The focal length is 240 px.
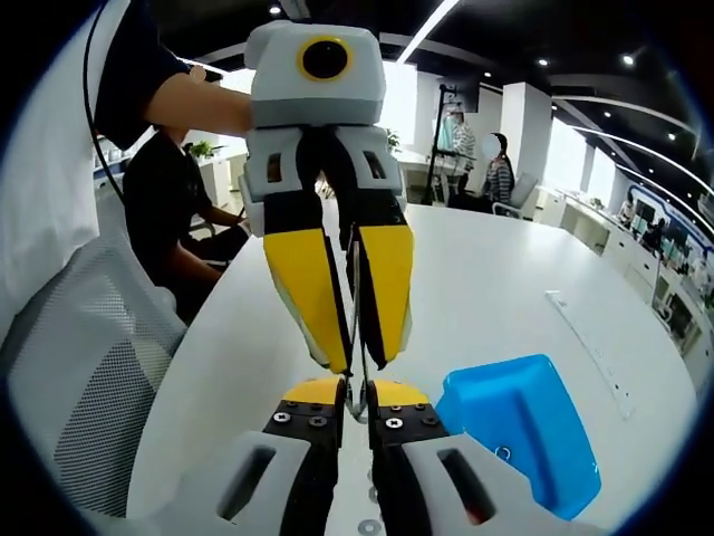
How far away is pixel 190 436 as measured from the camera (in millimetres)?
130

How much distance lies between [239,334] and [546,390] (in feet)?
1.10

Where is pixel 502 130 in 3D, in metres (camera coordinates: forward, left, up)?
(3.155, -2.654, 2.635)

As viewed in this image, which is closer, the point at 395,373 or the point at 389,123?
the point at 395,373

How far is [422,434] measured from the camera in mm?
62

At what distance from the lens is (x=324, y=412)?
0.07 m

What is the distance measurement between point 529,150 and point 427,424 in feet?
14.94

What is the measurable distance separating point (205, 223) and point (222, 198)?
8.376 ft

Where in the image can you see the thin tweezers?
[354, 336]

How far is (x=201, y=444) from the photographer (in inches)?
5.00

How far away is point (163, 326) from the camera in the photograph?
8.10 inches

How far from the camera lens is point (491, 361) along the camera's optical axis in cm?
22.8

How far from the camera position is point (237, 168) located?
3.35m

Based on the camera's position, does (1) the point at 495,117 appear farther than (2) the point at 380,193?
Yes

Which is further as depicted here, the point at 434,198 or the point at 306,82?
the point at 434,198

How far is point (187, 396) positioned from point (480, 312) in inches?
14.63

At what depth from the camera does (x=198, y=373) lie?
7.42 inches

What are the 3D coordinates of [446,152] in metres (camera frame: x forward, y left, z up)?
(1.566, -0.683, 0.934)
